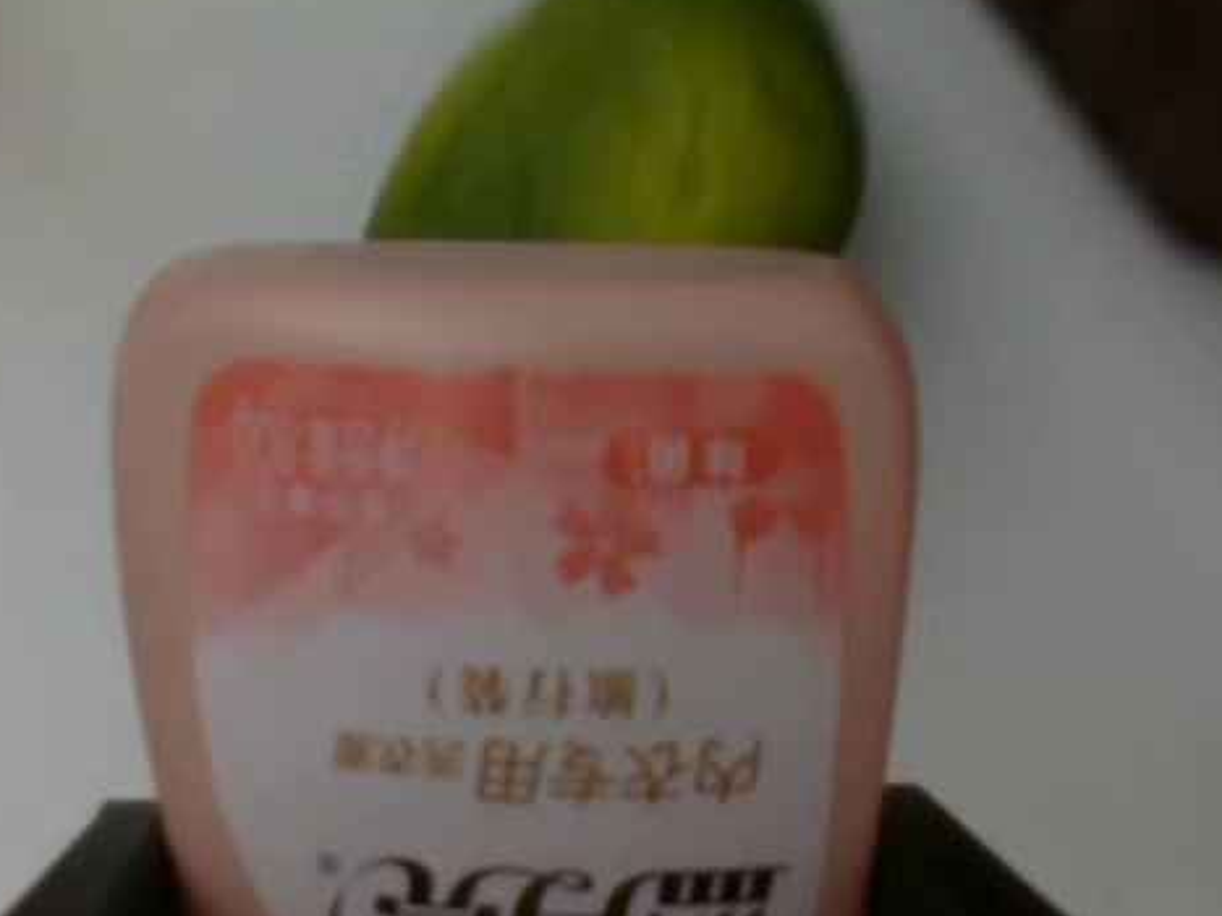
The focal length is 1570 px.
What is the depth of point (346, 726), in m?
0.094
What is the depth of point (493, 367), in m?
0.086
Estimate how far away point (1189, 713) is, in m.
0.285
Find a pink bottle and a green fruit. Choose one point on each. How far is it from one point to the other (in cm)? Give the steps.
Pink bottle: at (516, 679), depth: about 9.1 cm
Green fruit: at (634, 103), depth: about 22.1 cm
Difference across the image: about 6.7 cm
Depth difference = 22.1 - 9.1 = 13.0 cm
Distance = sqrt(difference across the image^2 + depth difference^2) = sqrt(6.7^2 + 13.0^2) = 14.6 cm
